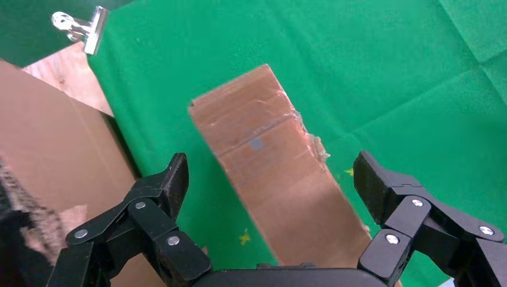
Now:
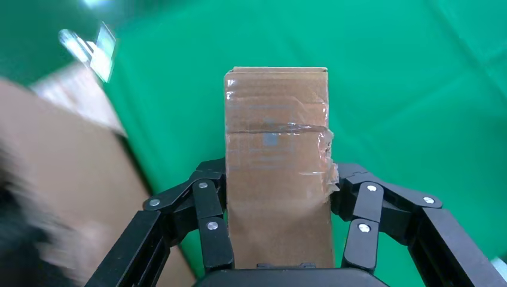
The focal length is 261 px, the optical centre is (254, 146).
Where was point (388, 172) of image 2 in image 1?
[381, 155]
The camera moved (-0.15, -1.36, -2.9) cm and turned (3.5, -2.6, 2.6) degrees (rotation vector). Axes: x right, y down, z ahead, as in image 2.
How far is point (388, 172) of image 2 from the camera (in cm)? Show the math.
Same point in image 1: (381, 155)
Lens distortion: small
With the camera's turn undone = (381, 155) rotated by (-3.5, 2.6, -2.6) degrees = (397, 165)
Parallax in x = 397 - 388 = 9 px, too small to triangulate
Depth by eye ≈ 42.1 cm
